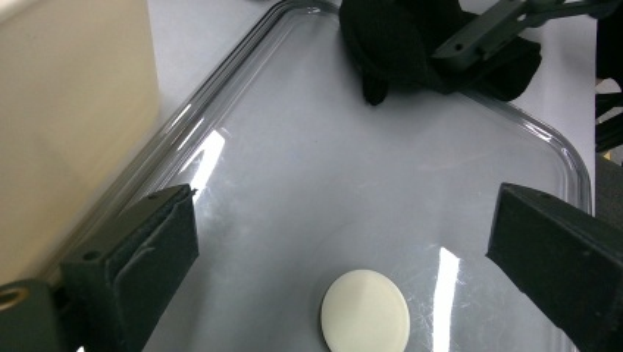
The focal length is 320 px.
the point at (387, 204) distance from lens	5.7 inches
dist the pale disc at (365, 311) to the point at (387, 204)	1.9 inches
the pale disc at (365, 311) distance from lens	4.7 inches
depth reading for the point at (235, 209)	4.9 inches
direct distance the point at (218, 79)–the point at (235, 209)	2.5 inches
line length the point at (516, 52) to the point at (541, 233)	5.4 inches
